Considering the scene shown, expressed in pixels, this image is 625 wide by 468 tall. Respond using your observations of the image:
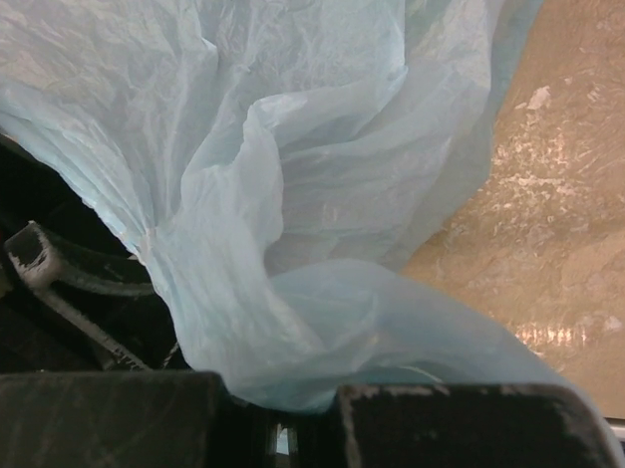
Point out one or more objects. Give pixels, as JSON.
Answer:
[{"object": "bag", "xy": [286, 143]}]

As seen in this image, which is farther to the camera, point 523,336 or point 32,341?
point 523,336

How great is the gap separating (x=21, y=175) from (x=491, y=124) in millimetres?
267

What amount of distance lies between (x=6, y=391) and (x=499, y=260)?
0.302 meters

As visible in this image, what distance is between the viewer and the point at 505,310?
0.969ft

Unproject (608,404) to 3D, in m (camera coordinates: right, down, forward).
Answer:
(0.188, 0.109, 0.282)

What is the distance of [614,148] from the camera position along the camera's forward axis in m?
0.272

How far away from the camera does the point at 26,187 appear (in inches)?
6.92

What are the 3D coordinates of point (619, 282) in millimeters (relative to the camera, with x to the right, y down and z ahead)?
(190, 30, 276)

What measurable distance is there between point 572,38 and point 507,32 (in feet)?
0.122

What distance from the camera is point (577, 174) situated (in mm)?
278

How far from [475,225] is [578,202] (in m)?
0.061

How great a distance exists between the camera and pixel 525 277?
29.1 cm

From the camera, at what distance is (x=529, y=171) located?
286 millimetres

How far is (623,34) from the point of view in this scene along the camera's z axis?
26.7cm

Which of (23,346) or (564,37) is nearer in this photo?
(23,346)

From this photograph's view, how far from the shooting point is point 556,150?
0.281m
